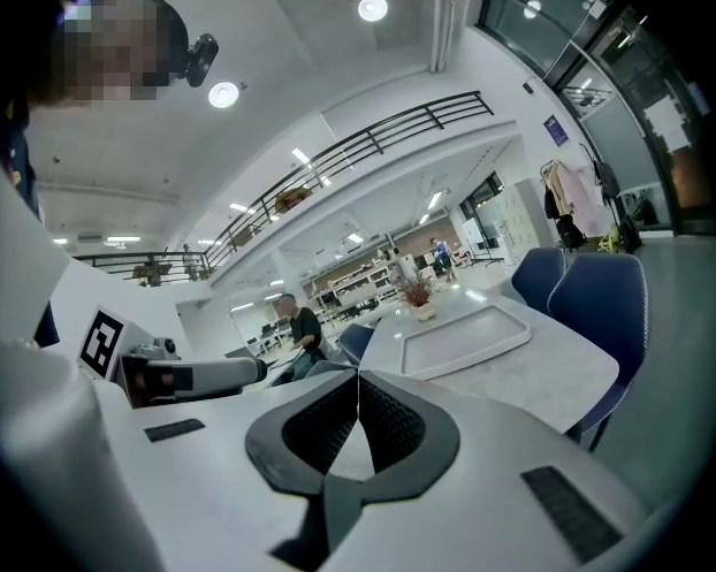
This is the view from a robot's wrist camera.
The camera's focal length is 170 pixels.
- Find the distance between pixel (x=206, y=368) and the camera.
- 11.2 centimeters
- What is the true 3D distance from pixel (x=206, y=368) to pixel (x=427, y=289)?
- 84.0 centimeters
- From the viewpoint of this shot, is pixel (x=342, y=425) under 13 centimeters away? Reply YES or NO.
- YES
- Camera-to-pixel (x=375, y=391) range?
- 8.5 centimeters
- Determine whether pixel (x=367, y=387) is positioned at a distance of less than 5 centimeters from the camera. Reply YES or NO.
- NO
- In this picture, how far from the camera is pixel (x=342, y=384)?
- 9.0 centimeters
